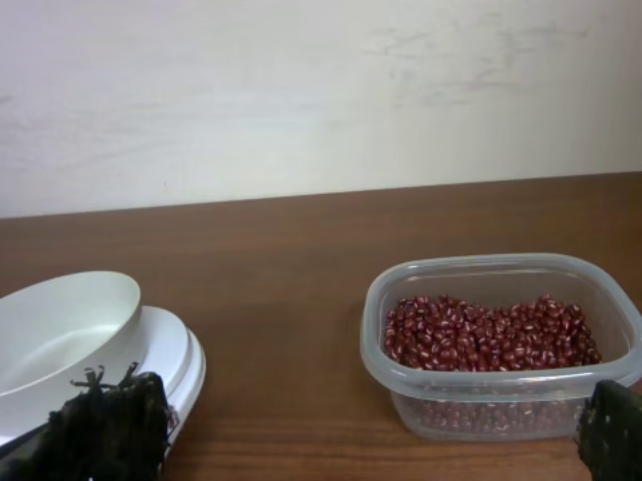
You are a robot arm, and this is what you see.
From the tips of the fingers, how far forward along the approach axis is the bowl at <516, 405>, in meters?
0.104 m
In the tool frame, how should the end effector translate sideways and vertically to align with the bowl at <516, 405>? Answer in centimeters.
right by 7.3 cm, then down by 10.8 cm
